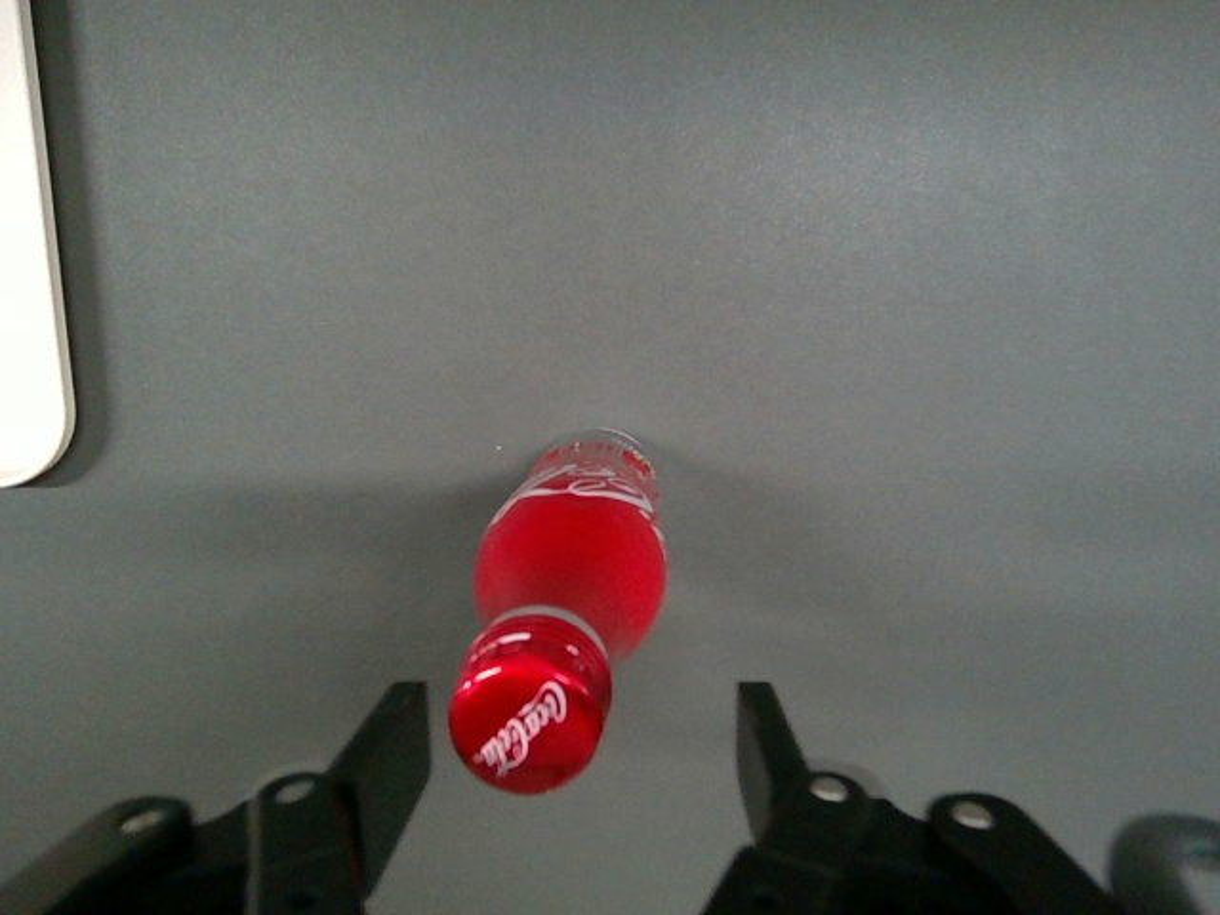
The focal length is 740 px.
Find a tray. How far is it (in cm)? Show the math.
Location: (29, 248)
Edges: (38, 71), (38, 477)
Size in the image = 477 - 71 = 406 px
Physical size: about 16.0 cm
Distance from the camera = focal length * physical size / size in the image = 740 * 16.0 / 406 = 29.2 cm
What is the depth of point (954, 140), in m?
0.282
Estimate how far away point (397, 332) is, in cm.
29.7
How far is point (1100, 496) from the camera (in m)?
0.307
